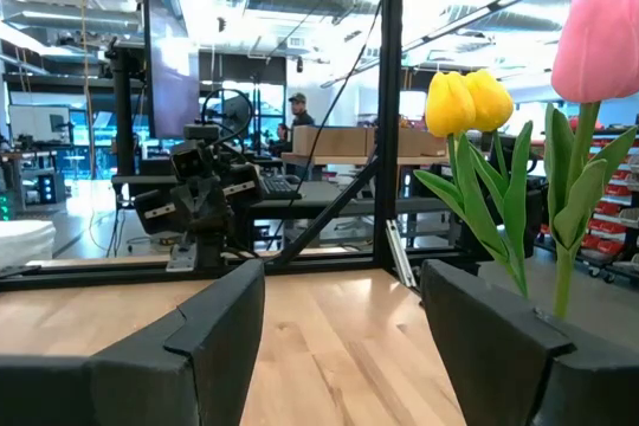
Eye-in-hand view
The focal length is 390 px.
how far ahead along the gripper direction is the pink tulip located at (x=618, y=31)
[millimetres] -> ~75 millimetres.
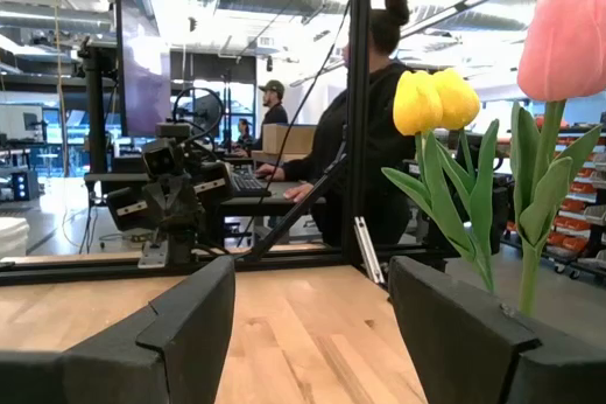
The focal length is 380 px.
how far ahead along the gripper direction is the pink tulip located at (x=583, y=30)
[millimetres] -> ~75 millimetres.
